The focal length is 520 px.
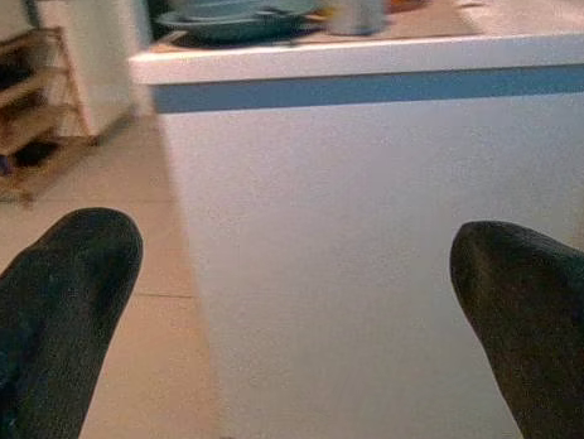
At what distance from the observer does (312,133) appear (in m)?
0.661

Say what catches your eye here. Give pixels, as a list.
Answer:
- dark plate (231, 28)

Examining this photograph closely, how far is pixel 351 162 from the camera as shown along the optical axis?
67.5cm

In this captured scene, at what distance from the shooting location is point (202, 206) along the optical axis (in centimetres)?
74.4

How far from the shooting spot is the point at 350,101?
63.2 cm

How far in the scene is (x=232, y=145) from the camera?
2.249ft

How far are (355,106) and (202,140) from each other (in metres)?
0.208

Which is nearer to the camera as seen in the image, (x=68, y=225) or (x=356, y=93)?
(x=68, y=225)

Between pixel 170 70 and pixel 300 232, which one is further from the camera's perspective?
pixel 300 232

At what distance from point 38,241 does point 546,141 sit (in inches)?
25.44

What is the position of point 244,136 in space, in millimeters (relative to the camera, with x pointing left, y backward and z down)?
(64, -676, -110)

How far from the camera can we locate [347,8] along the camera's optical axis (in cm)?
60.7

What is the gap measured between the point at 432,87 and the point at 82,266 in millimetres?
589

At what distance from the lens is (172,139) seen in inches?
27.29

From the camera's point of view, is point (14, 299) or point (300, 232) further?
point (300, 232)

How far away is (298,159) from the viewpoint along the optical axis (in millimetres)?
684

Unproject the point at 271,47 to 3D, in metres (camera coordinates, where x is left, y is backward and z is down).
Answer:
(0.025, -0.612, -0.209)

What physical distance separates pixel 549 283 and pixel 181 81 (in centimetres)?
61.2
